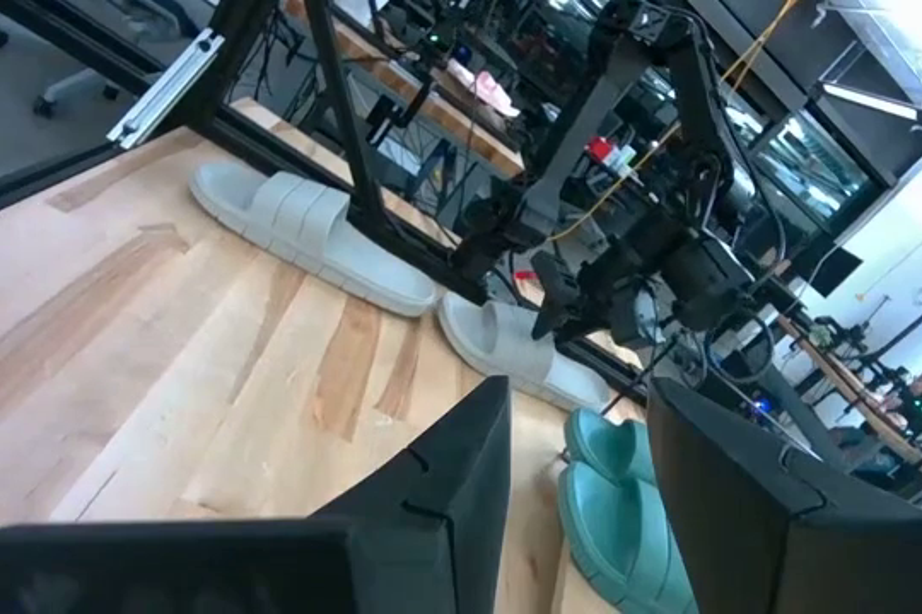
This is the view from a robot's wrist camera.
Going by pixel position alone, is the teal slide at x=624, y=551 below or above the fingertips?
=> In the image, the teal slide at x=624, y=551 is below the fingertips.
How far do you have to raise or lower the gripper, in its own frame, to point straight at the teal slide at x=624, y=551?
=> Move 26.0 centimeters down.
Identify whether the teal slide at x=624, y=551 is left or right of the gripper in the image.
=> That's right.
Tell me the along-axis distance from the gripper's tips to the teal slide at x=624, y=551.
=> 22.3 centimeters forward.
